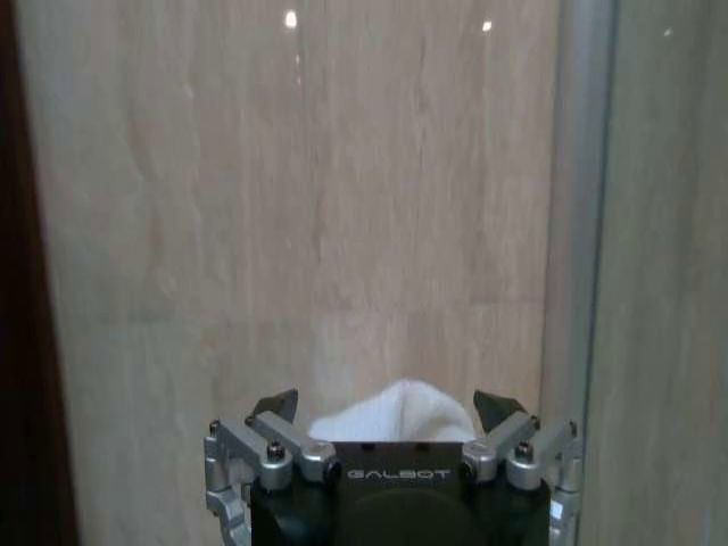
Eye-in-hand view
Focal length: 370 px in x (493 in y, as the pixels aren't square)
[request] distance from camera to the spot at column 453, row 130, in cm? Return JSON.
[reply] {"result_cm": 37.4}
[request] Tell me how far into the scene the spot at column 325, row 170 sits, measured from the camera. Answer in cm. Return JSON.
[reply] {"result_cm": 36.2}
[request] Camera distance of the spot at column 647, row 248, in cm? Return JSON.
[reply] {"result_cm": 39.7}
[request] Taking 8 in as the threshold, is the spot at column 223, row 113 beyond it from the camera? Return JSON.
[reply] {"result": true}
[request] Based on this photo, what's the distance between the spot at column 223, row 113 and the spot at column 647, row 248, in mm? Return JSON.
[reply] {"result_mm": 448}
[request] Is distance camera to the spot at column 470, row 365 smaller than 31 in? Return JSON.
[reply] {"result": true}
